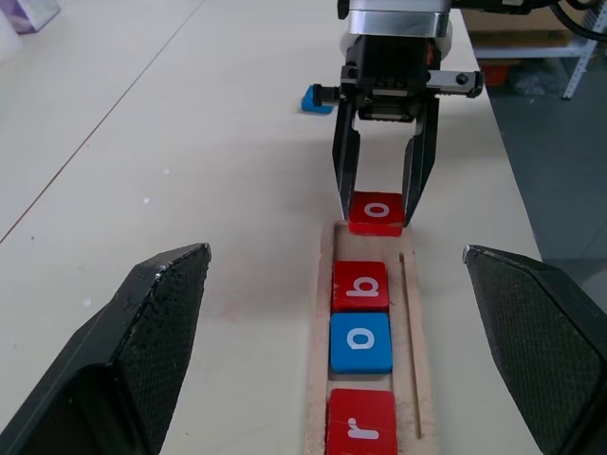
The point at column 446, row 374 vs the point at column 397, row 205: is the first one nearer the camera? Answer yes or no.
Yes
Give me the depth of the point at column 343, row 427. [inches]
Approximately 6.5 in.
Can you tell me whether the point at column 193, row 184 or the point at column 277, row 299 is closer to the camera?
The closer one is the point at column 277, row 299.
